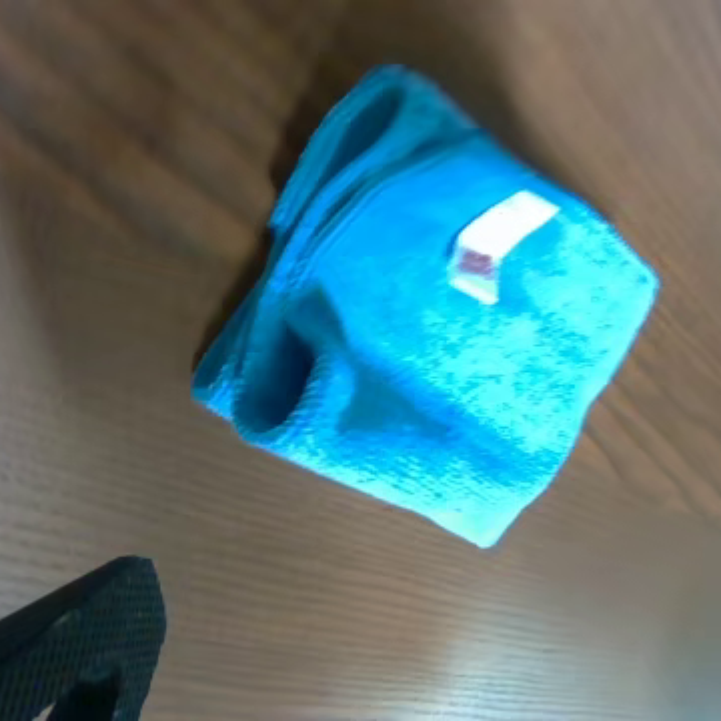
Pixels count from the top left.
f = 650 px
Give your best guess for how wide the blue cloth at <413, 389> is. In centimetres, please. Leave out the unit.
9.6
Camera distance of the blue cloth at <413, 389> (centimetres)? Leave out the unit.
20.1
